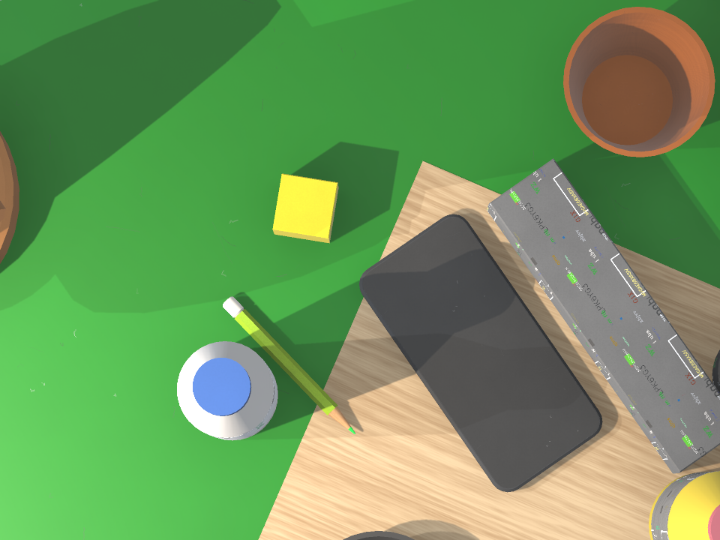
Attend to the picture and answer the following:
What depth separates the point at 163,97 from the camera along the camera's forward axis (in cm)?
164.5

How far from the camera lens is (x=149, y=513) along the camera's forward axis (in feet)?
5.336

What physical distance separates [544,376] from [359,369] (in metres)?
0.103

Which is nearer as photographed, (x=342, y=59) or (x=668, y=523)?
(x=668, y=523)

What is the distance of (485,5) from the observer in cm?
164.8

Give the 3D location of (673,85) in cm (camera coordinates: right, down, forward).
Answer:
(17.5, -10.3, 163.5)

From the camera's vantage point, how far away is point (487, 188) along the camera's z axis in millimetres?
1640

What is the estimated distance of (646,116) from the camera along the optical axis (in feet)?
5.377

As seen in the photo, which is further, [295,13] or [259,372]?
[295,13]

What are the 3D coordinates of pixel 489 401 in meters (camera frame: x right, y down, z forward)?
(0.072, 0.073, 1.622)

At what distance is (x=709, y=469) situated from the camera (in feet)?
5.338

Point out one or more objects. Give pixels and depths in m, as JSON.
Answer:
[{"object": "phone", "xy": [481, 352], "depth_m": 1.624}, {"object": "box", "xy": [611, 315], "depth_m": 1.597}]

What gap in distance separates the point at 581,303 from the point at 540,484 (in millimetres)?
107

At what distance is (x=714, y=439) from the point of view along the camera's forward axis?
1.591 meters

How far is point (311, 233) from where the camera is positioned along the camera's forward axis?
1607 millimetres

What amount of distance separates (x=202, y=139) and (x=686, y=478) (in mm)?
331

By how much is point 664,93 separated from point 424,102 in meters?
0.135
